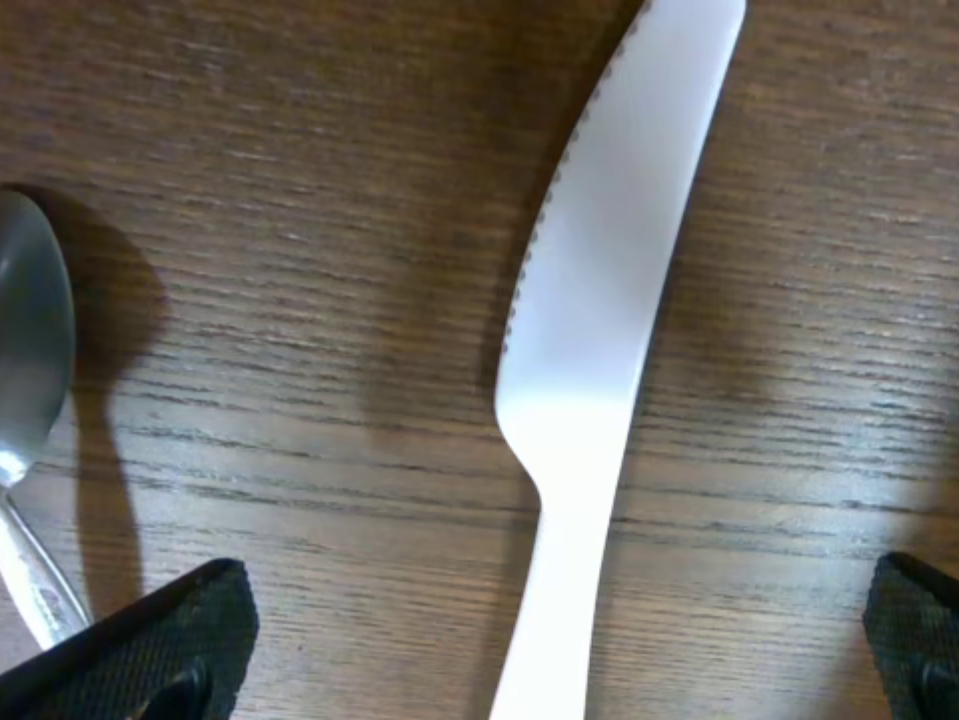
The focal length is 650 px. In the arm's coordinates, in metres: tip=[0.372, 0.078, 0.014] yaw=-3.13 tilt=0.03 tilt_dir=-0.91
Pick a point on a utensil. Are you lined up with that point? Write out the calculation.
Utensil: pixel (600, 247)
Where the gripper would land: (562, 497)
Error right in the picture ~ 0.005 m
Error up in the picture ~ 0.046 m
Picture right, in the arm's axes = (cos(yaw), sin(yaw)) = (cos(-3.13), sin(-3.13)) = (-1.000, -0.012)
Picture up, in the arm's axes = (-sin(yaw), cos(yaw)) = (0.012, -1.000)
Move = error right * picture right + error up * picture up = 0.005 * (-1.000, -0.012) + 0.046 * (0.012, -1.000) = (-0.004, -0.046) m
Target = tip + move = (0.372, 0.078) + (-0.004, -0.046) = (0.368, 0.032) m
Length of the move = sqrt((-0.004)**2 + (-0.046)**2) = 0.046 m
Lined up (within 0.02 m)? 0.046 >= 0.02, so no
